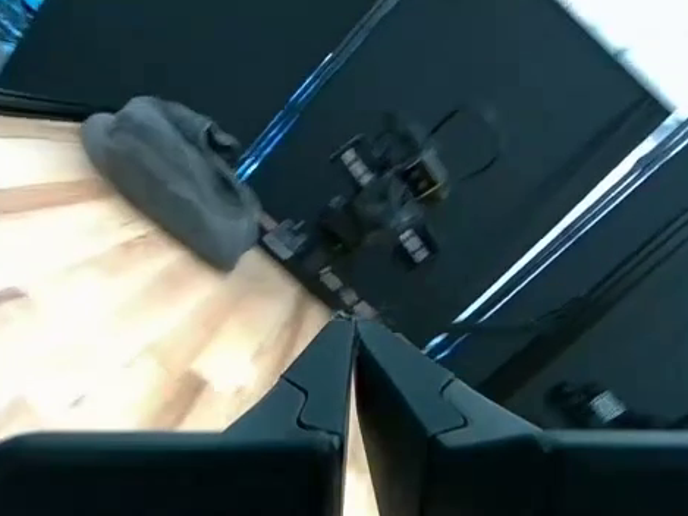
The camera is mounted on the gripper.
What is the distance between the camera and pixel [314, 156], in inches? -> 60.7 in.
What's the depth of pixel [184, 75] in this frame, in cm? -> 155.8 cm.
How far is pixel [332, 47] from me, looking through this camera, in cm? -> 151.5 cm.
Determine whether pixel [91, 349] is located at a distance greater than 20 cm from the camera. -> Yes.
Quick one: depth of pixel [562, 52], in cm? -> 140.0 cm.
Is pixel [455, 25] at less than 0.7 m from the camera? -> No.
